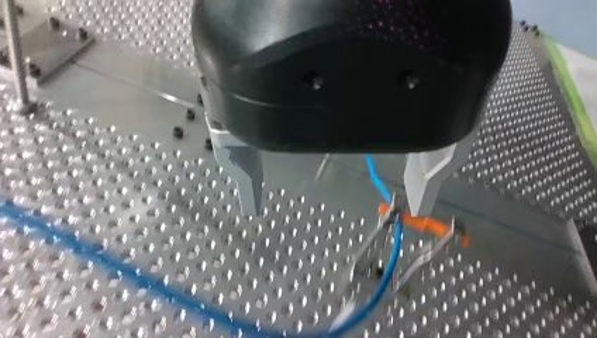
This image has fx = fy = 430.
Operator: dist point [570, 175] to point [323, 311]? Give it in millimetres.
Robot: Looks like 451 millimetres.
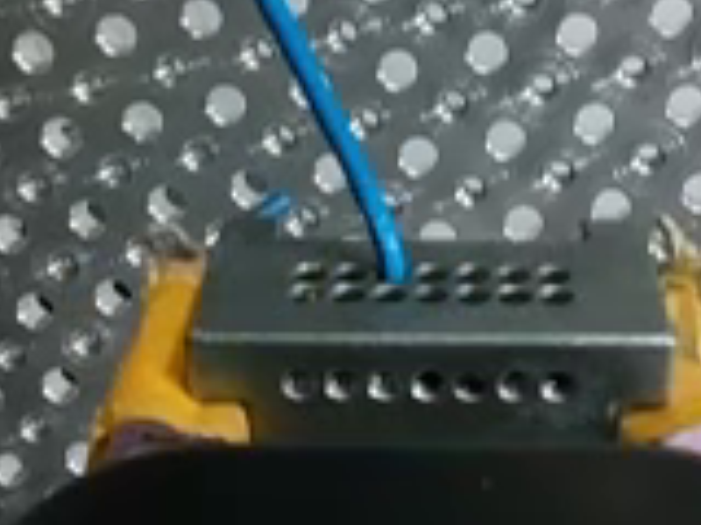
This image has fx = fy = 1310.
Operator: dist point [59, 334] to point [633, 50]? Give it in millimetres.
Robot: Looks like 154 millimetres.
